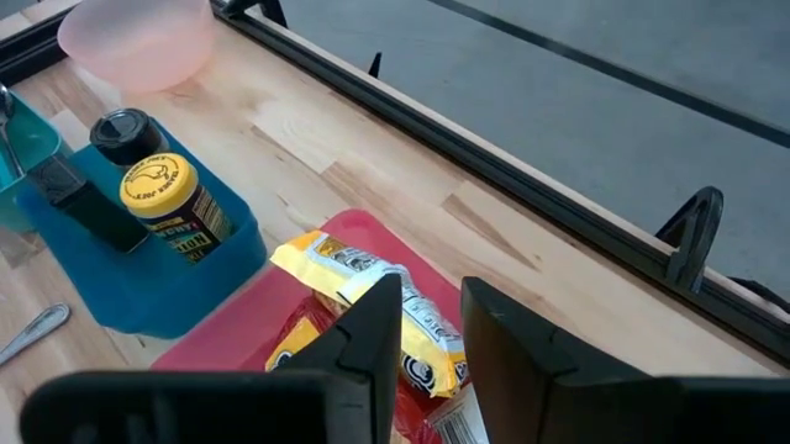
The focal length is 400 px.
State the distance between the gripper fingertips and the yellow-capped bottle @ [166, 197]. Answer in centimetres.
22.7 centimetres

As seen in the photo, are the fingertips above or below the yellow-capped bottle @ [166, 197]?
Below

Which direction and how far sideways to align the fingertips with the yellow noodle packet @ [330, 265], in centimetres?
4.7 centimetres left

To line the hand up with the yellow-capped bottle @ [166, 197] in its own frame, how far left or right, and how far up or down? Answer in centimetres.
16.3 centimetres left, then 2.0 centimetres down

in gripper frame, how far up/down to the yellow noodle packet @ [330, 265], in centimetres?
4.2 centimetres down

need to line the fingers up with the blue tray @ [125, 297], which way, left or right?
Left

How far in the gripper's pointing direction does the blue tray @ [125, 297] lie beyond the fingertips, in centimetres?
20.5 centimetres

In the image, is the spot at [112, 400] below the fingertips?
Yes

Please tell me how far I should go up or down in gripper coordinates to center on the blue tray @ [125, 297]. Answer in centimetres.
12.5 centimetres down

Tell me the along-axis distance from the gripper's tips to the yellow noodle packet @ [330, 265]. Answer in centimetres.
10.0 centimetres

